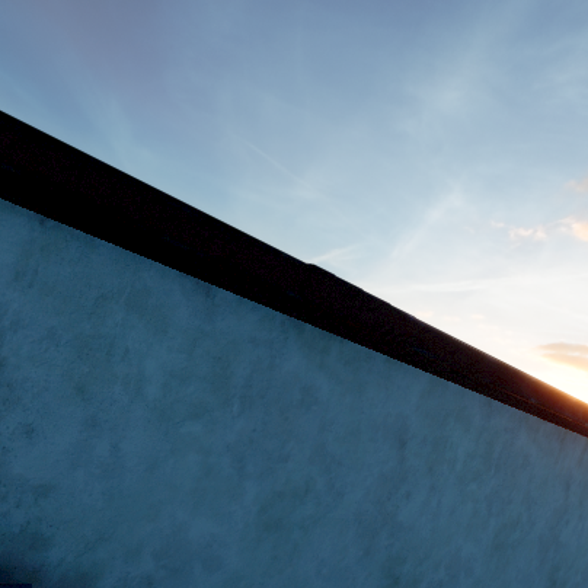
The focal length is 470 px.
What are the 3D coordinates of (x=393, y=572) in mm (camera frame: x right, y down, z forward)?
(699, 1971, 3169)

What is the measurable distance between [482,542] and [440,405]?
4.83 ft

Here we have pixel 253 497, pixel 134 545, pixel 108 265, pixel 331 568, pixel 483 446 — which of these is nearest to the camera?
pixel 108 265

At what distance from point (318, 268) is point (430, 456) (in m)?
1.73

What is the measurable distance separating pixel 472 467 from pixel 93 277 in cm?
311

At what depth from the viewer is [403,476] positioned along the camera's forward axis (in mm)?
3122

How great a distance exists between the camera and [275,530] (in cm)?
250

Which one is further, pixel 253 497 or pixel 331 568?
pixel 331 568

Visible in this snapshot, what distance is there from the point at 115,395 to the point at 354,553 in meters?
1.99

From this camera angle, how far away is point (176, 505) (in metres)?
2.12

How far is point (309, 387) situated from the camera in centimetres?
256

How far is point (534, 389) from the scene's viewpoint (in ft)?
12.5

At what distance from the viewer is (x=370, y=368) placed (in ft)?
9.29

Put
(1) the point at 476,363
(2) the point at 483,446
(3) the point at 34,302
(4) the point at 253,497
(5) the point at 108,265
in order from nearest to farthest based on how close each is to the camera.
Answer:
(3) the point at 34,302 → (5) the point at 108,265 → (4) the point at 253,497 → (1) the point at 476,363 → (2) the point at 483,446

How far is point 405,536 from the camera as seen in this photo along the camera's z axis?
10.5 ft

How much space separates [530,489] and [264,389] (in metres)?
3.06

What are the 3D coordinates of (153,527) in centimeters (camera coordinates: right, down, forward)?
(-67, 113, 205)

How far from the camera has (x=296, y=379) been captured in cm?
250

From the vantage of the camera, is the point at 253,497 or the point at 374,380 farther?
the point at 374,380

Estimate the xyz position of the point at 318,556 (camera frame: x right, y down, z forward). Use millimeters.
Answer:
(149, 1622, 2719)

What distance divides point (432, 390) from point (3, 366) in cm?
259

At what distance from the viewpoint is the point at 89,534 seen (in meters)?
1.86

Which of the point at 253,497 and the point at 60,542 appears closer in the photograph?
the point at 60,542
